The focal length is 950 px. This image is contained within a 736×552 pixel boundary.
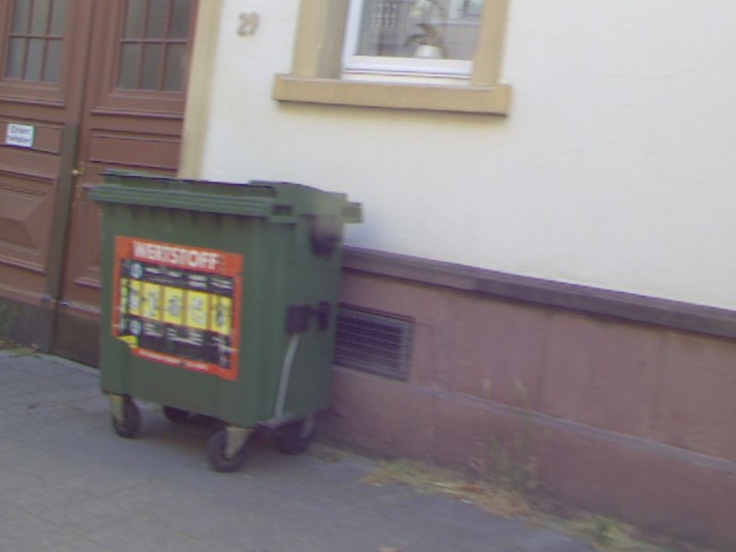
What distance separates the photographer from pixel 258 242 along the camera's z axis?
442 cm

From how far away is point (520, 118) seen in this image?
4.65 m

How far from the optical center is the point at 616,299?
14.1ft

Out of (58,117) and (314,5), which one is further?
(58,117)

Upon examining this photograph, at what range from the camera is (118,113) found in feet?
21.9

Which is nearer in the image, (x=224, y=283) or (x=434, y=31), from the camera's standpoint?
(x=224, y=283)

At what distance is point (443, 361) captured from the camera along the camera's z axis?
191 inches

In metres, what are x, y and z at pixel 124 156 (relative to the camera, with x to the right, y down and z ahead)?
(-1.65, -0.79, 6.65)

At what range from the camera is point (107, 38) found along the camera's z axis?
681 cm

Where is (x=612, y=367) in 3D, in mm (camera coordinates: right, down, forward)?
(1124, 404, 4301)

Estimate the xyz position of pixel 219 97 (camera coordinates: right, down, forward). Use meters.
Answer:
(-0.90, -1.05, 5.88)

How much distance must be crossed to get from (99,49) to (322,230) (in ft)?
10.1

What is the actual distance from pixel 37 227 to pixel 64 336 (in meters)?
0.85

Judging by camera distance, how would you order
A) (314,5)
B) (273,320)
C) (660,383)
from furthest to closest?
(314,5), (273,320), (660,383)

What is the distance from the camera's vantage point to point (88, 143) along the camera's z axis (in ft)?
22.4

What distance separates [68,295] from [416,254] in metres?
3.09

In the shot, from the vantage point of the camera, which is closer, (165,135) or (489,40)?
(489,40)

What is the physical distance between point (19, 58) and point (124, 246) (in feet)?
12.5

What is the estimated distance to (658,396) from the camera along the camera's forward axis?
414 cm

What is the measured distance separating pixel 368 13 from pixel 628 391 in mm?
2724

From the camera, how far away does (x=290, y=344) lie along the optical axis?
4.56 m

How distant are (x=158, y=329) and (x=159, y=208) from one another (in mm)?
582

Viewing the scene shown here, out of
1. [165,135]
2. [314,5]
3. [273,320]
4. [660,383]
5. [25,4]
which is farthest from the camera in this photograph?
[25,4]
